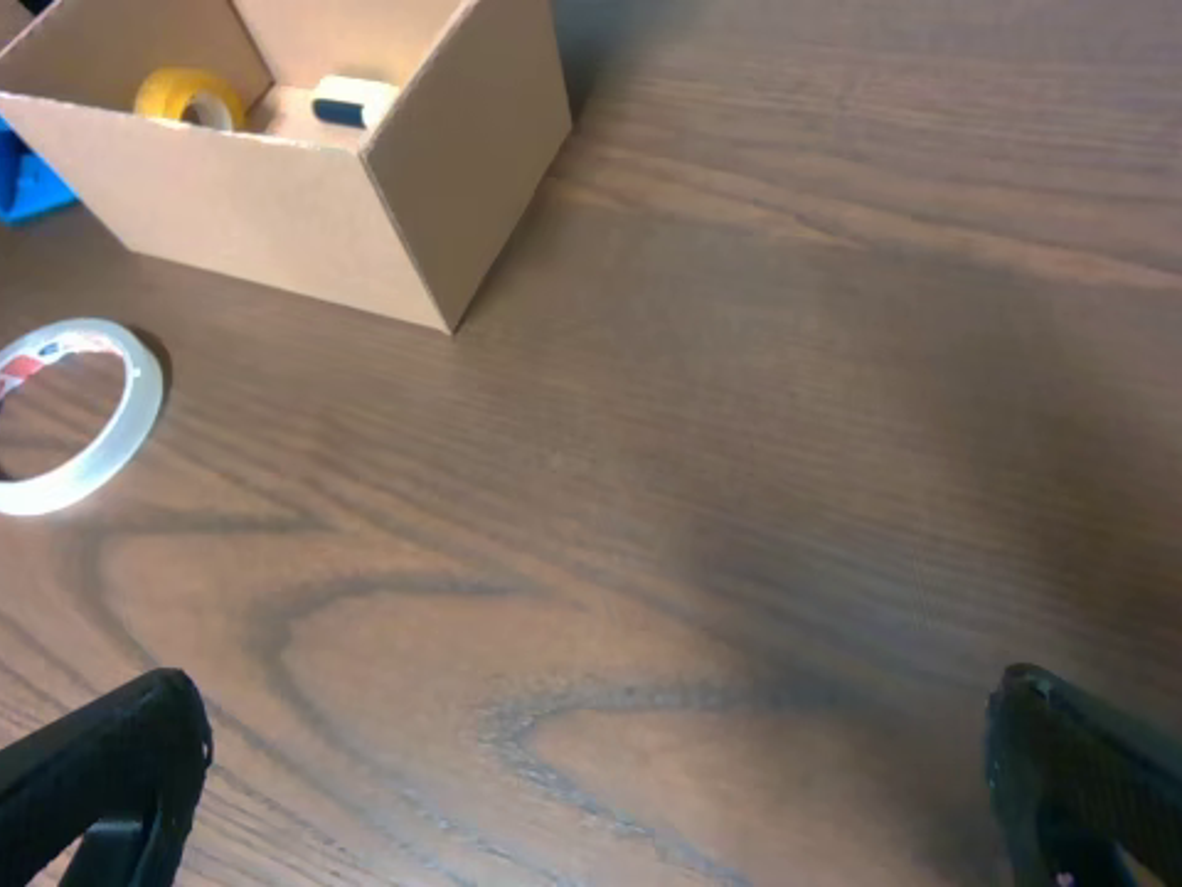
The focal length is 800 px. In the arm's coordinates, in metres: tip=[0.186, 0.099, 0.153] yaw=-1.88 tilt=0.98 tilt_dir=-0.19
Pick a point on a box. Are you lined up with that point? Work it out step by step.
Box: at (358, 218)
Where the gripper would land if it went straight down: (680, 842)
Gap right in the image ≈ -0.102 m
Gap up in the image ≈ 0.197 m
Image right, in the arm's axes = (cos(yaw), sin(yaw)) = (cos(-1.88), sin(-1.88)) = (-0.304, -0.953)
Image up, in the arm's axes = (-sin(yaw), cos(yaw)) = (0.953, -0.304)
Move = gap right * image right + gap up * image up = -0.102 * (-0.304, -0.953) + 0.197 * (0.953, -0.304) = (0.219, 0.037) m
New position = tip + move = (0.186, 0.099) + (0.219, 0.037) = (0.405, 0.136) m
Length of the move = sqrt(0.219^2 + 0.037^2) = 0.222 m
Lined up (within 0.02 m)? 0.222 >= 0.02, so no
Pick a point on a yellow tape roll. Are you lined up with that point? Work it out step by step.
Yellow tape roll: at (178, 89)
Where the gripper would land if it went straight down: (680, 842)
Gap right in the image ≈ -0.219 m
Gap up in the image ≈ 0.315 m
Image right, in the arm's axes = (cos(yaw), sin(yaw)) = (cos(-1.88), sin(-1.88)) = (-0.304, -0.953)
Image up, in the arm's axes = (-sin(yaw), cos(yaw)) = (0.953, -0.304)
Move = gap right * image right + gap up * image up = -0.219 * (-0.304, -0.953) + 0.315 * (0.953, -0.304) = (0.367, 0.113) m
New position = tip + move = (0.186, 0.099) + (0.367, 0.113) = (0.553, 0.212) m
Length of the move = sqrt(0.367^2 + 0.113^2) = 0.384 m
Lined up (within 0.02 m)? 0.384 >= 0.02, so no
